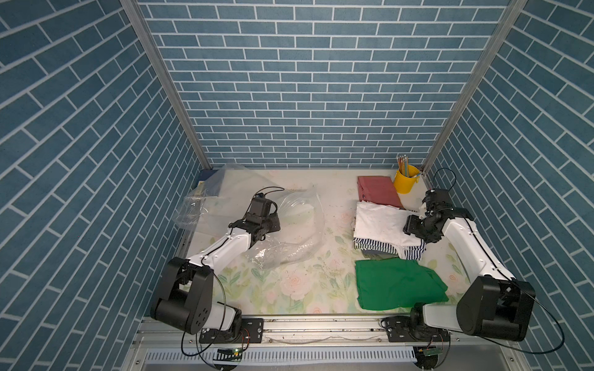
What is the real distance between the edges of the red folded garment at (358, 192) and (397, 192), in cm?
20.4
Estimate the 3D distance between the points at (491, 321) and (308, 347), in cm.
51.9
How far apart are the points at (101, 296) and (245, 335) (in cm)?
41.9
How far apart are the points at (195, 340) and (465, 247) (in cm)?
80.6
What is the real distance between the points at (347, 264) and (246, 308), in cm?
40.4
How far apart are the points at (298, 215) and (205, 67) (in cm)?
69.9
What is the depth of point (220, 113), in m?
1.009
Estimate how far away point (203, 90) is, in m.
0.926
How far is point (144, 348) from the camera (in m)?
0.726
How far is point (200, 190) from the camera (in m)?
1.121
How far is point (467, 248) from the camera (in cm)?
50.1
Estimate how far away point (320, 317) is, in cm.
78.7
